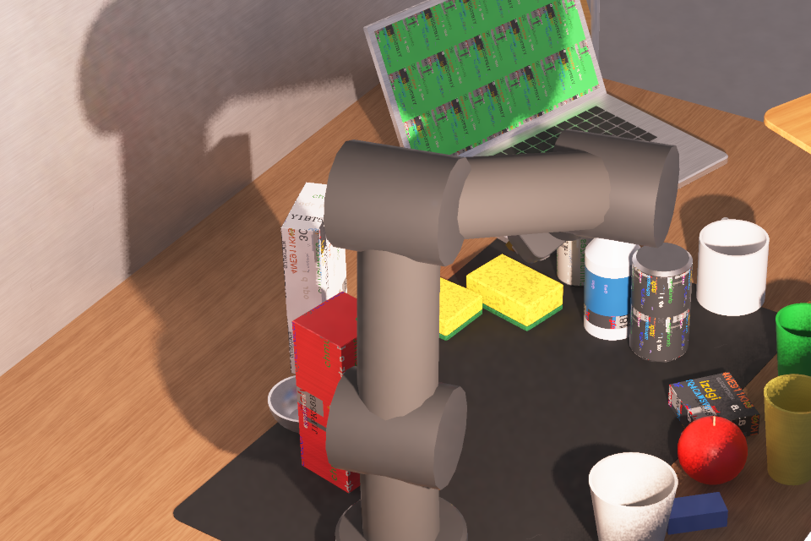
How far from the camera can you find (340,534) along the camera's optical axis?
2.21m

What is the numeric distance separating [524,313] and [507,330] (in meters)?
0.03

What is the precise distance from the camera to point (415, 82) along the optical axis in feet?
9.17

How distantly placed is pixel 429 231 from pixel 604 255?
0.54m

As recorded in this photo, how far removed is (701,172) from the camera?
2.81 m

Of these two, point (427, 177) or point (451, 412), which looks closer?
point (427, 177)

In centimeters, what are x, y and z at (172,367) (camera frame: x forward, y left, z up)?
(251.4, 26.1, -10.9)

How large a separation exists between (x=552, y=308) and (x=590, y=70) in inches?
19.85

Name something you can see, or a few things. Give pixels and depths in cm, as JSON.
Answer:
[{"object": "block", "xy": [697, 513], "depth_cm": 224.8}, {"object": "sponge", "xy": [516, 292], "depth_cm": 255.5}]

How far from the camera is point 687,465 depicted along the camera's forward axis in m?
2.29

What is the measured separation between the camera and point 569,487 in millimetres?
2318

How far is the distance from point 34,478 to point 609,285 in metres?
0.66

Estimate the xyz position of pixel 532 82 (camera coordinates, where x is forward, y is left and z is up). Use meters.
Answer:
(2.905, -0.165, 0.244)

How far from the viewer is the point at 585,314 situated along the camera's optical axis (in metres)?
2.54

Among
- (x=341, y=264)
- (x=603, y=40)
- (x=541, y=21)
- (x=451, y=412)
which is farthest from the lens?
(x=603, y=40)

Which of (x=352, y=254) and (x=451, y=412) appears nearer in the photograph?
(x=451, y=412)

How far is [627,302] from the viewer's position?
2.51m

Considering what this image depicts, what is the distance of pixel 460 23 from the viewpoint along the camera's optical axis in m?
2.83
